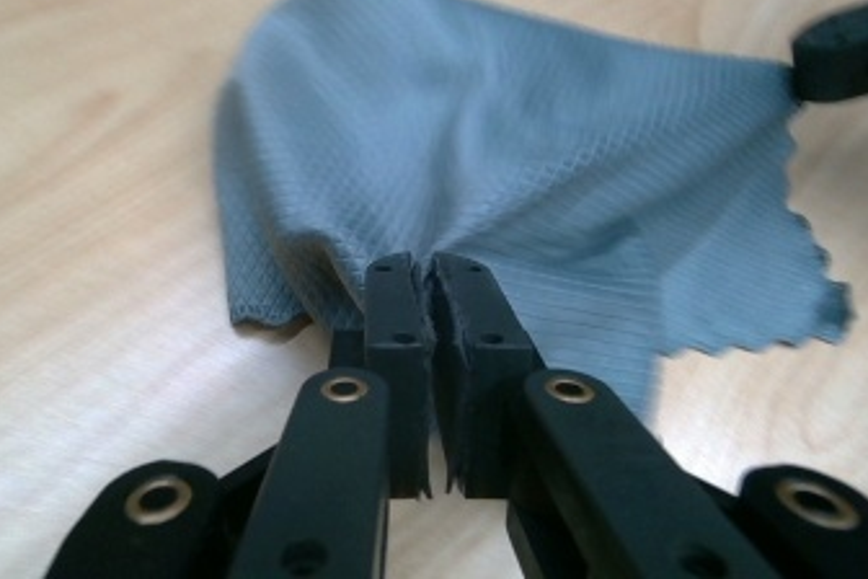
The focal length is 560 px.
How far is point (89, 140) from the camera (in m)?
0.180
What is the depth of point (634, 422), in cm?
6.5
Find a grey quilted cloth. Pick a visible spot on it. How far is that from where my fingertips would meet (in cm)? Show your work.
Where the fingertips would meet: at (414, 306), depth ≈ 11.4 cm
Grey quilted cloth: at (479, 133), depth ≈ 17.0 cm
Ahead = object depth - fingertip depth = 17.0 - 11.4 = 5.6 cm
Right of the fingertips ≈ 2.4 cm
Down from the fingertips ≈ -4.9 cm
Distance = √(ahead² + right² + down²) = √(5.6² + 2.4² + (-4.9)²) = 7.8 cm
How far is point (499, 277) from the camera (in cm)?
14.8
